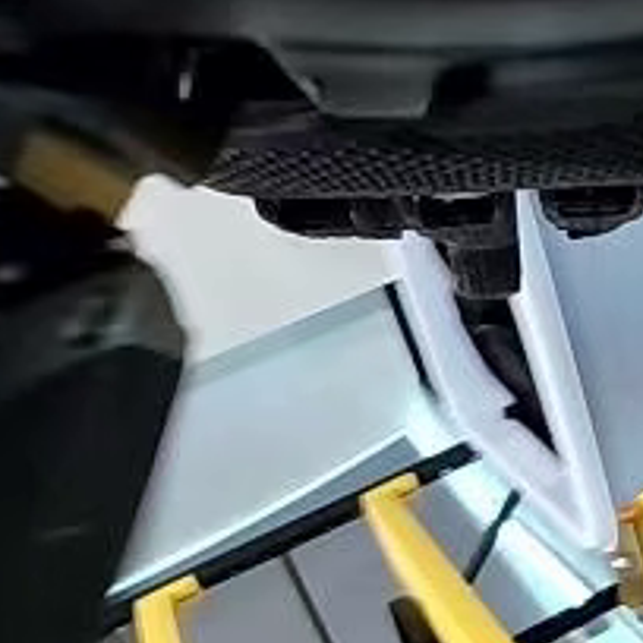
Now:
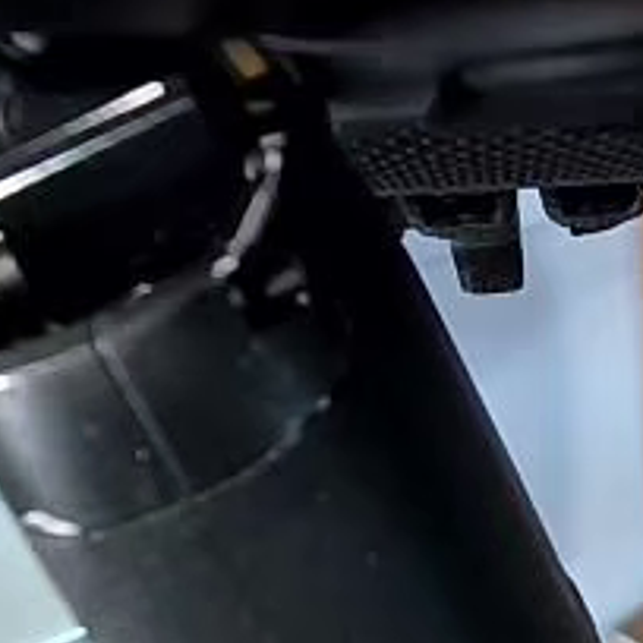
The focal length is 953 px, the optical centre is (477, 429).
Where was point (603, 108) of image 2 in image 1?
on the gripper
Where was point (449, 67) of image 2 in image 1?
on the gripper
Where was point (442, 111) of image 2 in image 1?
on the gripper
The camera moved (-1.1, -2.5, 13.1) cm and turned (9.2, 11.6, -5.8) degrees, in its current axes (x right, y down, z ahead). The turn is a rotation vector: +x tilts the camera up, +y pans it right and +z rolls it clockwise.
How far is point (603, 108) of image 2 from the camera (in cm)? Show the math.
Match in image 1: it moves with the camera, so can't triangulate
Depth by eye ≈ 7.3 cm
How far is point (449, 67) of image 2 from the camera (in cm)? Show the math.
Match in image 1: it moves with the camera, so can't triangulate
Depth by eye ≈ 6.6 cm
